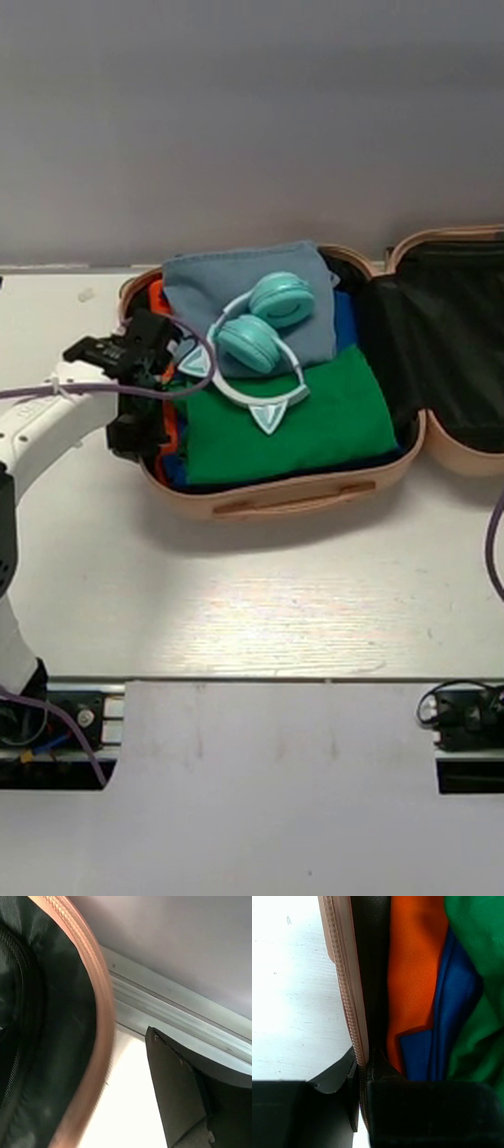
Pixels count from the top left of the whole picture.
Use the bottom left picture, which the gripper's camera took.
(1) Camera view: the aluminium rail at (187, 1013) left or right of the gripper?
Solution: right
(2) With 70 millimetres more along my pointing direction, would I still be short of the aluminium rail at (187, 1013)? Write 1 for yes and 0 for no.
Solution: 0
